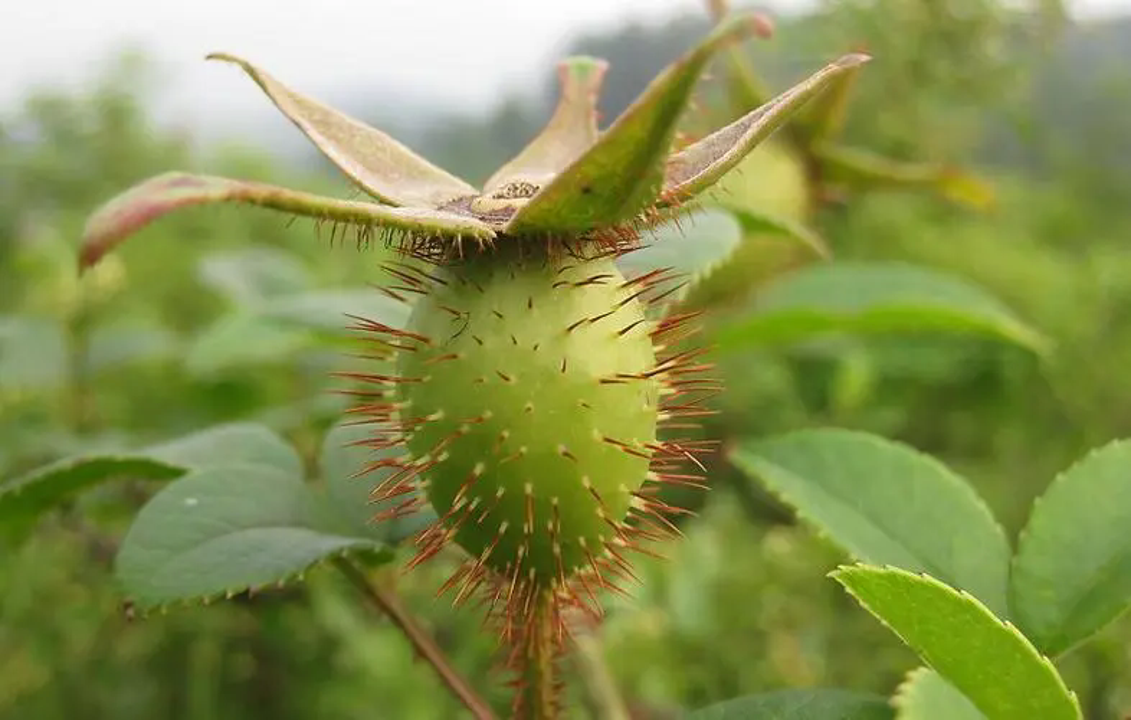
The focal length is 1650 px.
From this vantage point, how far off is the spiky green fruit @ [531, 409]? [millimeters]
That's 101 millimeters.
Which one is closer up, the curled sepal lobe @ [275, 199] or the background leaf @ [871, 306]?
The curled sepal lobe is the nearer one.
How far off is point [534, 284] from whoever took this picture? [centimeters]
I'd say 10.3 centimeters.
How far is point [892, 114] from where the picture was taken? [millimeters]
Somewhere near 240 millimeters.
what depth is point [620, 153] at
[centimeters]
That's 9.5 centimeters.
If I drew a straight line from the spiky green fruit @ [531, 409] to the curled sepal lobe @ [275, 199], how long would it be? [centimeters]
Straight line: 2.0 centimeters.
